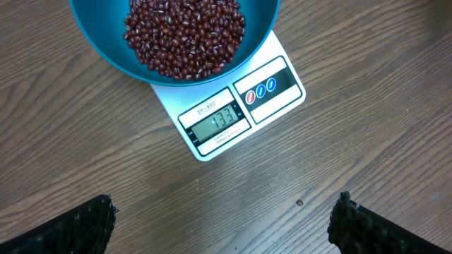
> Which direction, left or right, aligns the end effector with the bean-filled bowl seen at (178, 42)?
left
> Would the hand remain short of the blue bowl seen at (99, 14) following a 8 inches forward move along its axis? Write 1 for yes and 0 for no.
0
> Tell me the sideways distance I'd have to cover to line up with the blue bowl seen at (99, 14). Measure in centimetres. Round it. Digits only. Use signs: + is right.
-11
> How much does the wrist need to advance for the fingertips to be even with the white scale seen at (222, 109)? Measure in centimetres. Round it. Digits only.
18
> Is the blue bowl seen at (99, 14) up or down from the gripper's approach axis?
up
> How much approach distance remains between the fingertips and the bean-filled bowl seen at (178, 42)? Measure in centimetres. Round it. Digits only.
16
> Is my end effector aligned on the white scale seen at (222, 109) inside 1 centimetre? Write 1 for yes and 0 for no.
0
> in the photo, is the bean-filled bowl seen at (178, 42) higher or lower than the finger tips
higher
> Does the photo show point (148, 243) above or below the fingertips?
below
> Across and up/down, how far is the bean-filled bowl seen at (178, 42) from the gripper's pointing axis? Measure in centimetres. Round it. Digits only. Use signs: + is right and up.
-5, 5
